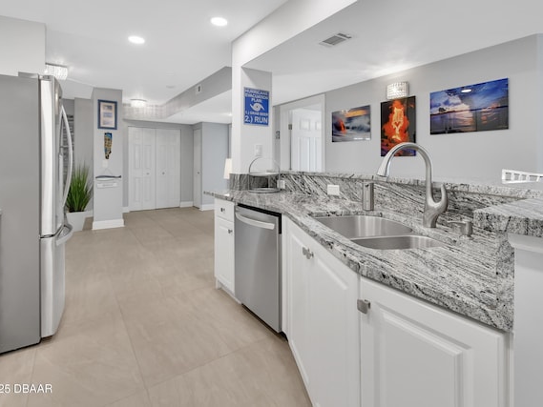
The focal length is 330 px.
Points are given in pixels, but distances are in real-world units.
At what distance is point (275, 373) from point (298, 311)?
0.37m

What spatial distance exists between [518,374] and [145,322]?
2.30 m

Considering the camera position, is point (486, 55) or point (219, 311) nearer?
point (219, 311)

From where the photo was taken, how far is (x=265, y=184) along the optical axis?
341 centimetres

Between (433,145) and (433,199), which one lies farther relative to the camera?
(433,145)

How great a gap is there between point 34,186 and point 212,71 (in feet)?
11.2

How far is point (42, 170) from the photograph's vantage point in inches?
77.9

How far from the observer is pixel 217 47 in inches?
147

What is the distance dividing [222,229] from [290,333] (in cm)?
118

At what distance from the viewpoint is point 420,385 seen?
0.75 m

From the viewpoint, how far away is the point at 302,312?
162cm

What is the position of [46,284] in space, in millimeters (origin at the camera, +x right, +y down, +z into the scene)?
(-1383, 500, 2058)

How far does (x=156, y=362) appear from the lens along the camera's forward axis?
1860mm

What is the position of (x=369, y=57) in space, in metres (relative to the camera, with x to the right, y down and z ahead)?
(1.03, -1.53, 3.41)

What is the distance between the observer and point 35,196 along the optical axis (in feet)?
6.48

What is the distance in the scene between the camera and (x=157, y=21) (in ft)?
10.2

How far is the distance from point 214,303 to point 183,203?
644 cm

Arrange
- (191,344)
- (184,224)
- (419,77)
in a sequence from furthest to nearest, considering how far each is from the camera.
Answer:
(184,224) > (419,77) > (191,344)

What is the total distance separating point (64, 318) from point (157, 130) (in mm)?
6619

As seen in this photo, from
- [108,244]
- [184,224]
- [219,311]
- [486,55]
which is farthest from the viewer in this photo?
[184,224]

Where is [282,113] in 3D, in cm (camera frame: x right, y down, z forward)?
(23, -175, 638)

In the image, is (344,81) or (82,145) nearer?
(344,81)

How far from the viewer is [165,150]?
27.8 feet
